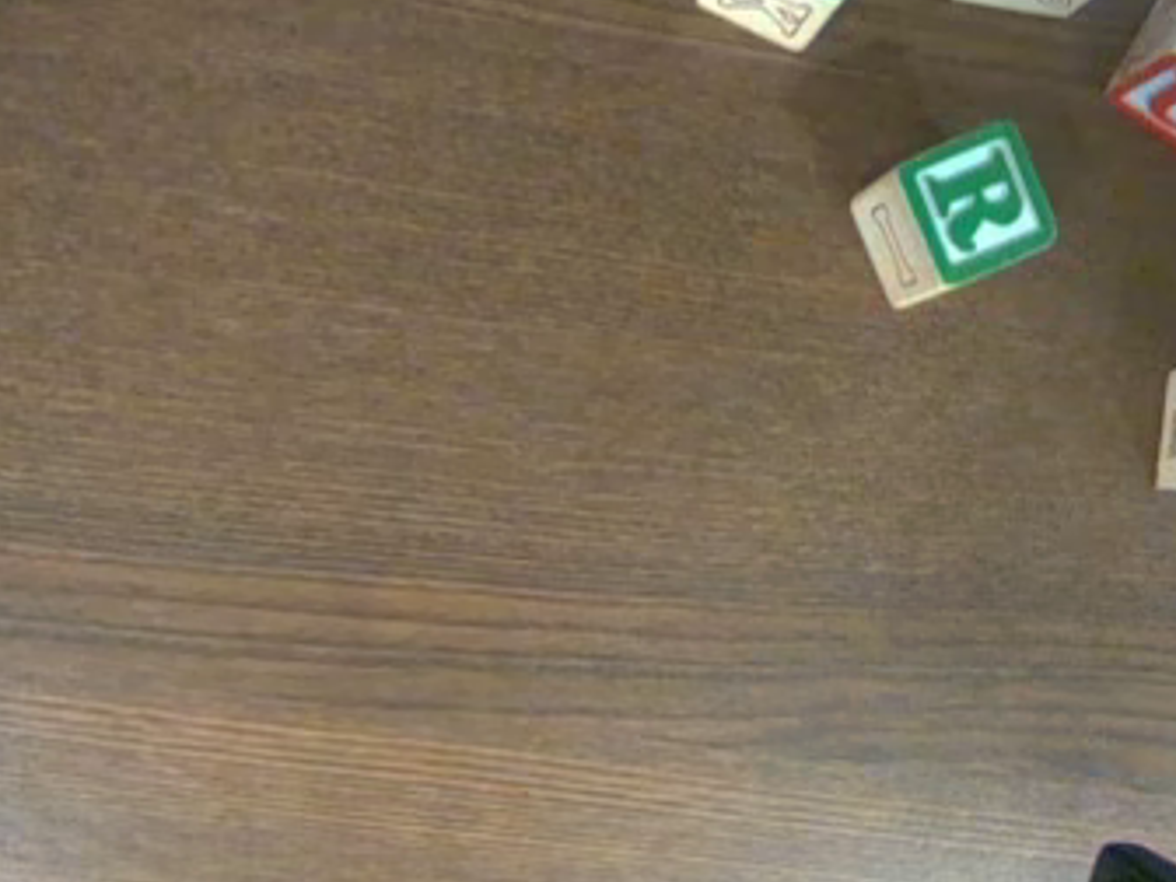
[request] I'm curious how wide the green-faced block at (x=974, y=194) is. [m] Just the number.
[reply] 0.029
